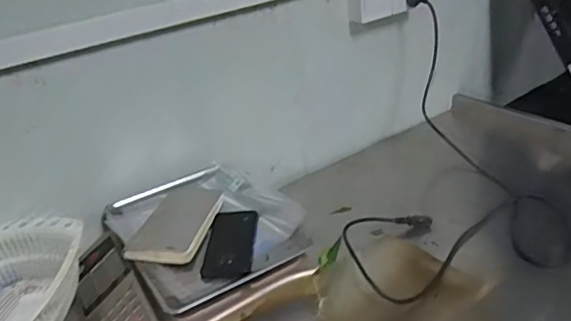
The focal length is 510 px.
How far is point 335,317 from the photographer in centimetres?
79.9

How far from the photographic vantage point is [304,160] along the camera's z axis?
113.9cm

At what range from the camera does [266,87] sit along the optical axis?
105.8 centimetres

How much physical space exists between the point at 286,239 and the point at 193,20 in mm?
439

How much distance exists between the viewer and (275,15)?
3.348ft

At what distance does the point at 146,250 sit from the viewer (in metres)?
0.759

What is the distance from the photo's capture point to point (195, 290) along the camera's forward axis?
707 mm

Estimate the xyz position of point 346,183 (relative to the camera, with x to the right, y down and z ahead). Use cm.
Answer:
(13.0, 4.8, 108.7)

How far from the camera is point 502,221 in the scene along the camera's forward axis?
917mm

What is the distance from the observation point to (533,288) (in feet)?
2.553

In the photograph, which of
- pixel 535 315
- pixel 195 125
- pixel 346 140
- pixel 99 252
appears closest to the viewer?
pixel 535 315

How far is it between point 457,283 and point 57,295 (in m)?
0.595

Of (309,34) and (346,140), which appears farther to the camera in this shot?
(346,140)

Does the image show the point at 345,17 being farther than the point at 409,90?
No

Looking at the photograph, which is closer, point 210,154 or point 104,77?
point 104,77

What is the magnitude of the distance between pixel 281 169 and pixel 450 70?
20.96 inches

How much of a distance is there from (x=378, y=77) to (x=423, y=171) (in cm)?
23.6

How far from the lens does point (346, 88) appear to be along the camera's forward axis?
44.85 inches

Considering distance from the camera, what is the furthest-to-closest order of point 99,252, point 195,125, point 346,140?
point 346,140 > point 195,125 > point 99,252

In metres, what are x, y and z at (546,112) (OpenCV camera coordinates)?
(0.706, -0.130, 1.390)

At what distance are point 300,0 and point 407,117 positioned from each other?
1.319ft

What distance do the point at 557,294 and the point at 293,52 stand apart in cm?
64.8

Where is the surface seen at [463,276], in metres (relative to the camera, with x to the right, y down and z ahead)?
(0.283, 0.183, 0.815)
